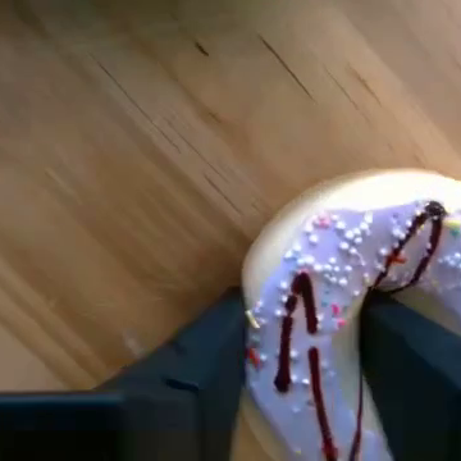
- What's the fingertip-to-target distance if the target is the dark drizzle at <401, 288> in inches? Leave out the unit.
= 1.0
